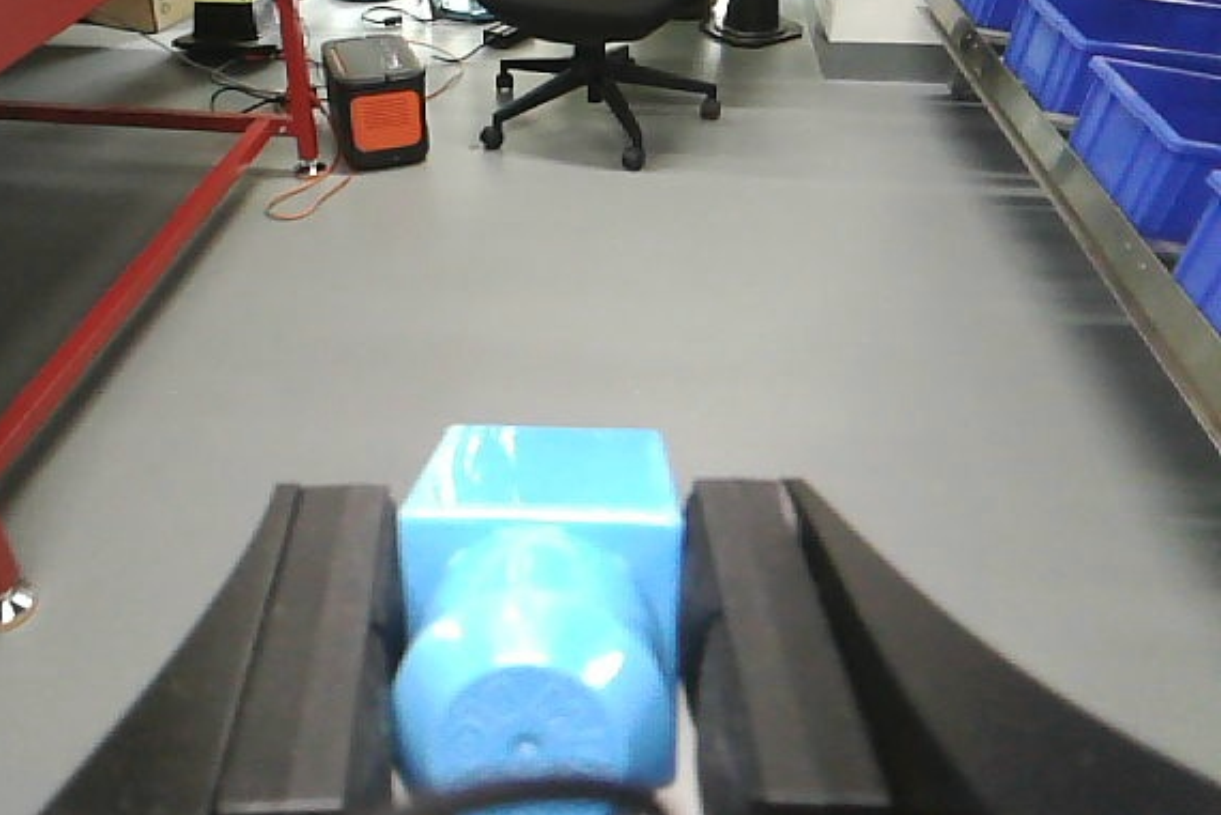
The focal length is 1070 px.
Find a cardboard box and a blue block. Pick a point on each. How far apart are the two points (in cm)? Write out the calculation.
Cardboard box: at (155, 13), depth ≈ 331.9 cm
Blue block: at (539, 533), depth ≈ 10.1 cm
Offset across the image ≈ 142.6 cm
Depth offset = 331.9 − 10.1 = 321.8 cm
Straight-line distance = √(offset across the image² + depth offset²) = √(142.6² + 321.8²) = 352.0 cm
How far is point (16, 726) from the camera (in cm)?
134.3
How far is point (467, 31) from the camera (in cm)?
338.2
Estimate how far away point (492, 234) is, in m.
2.315
